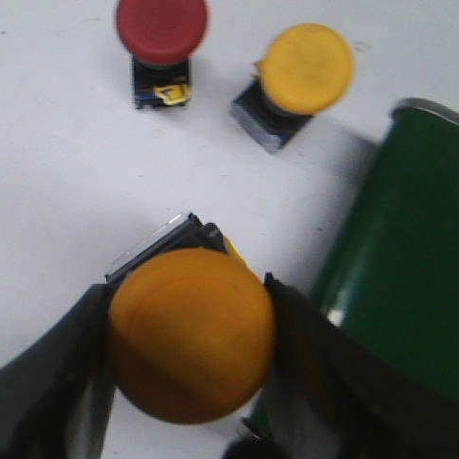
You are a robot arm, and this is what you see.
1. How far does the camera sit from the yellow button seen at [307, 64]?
It's roughly 19.3 cm from the lens.
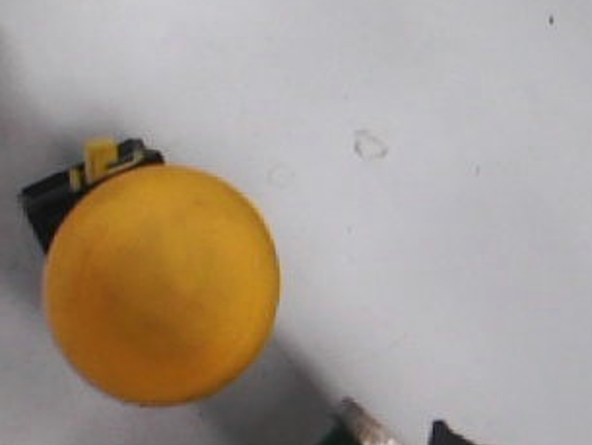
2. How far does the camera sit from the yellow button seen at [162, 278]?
It's roughly 15.1 cm from the lens.
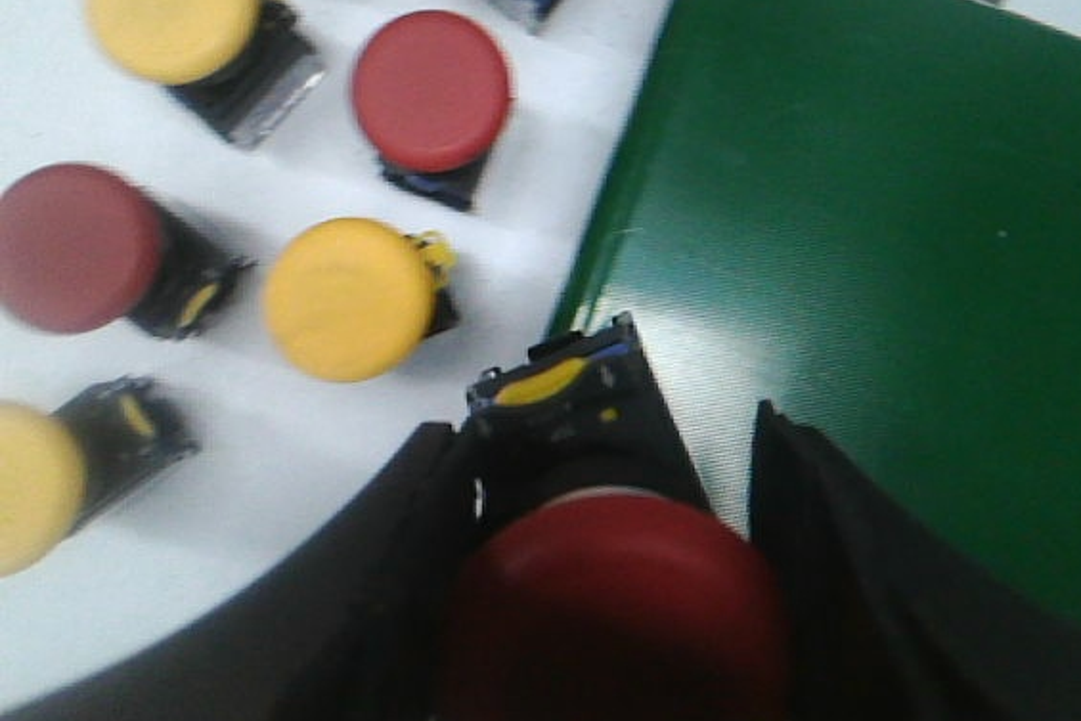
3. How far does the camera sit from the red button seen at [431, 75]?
It's roughly 22.2 cm from the lens.
